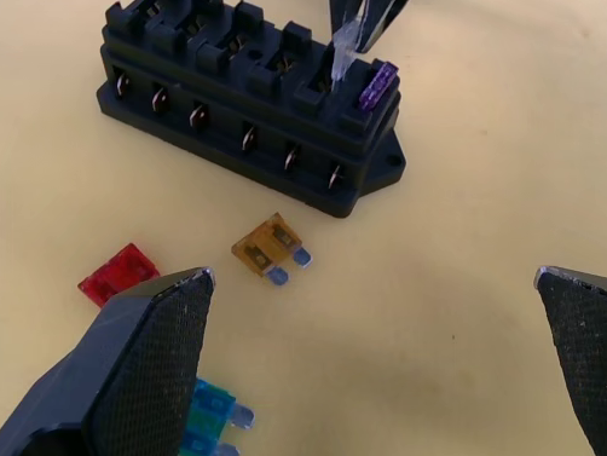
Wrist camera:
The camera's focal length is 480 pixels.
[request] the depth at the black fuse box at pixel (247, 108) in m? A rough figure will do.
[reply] Roughly 0.16 m
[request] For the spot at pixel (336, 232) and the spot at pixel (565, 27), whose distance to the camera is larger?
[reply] The spot at pixel (565, 27)
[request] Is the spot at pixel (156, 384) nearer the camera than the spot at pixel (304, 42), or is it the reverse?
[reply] The spot at pixel (156, 384)
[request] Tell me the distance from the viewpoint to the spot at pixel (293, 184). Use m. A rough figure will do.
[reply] Roughly 0.16 m
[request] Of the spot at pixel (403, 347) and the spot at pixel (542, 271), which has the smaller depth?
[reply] The spot at pixel (542, 271)
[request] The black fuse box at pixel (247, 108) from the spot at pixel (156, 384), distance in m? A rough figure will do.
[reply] Roughly 0.11 m
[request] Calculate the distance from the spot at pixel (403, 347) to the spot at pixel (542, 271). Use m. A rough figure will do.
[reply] Roughly 0.05 m
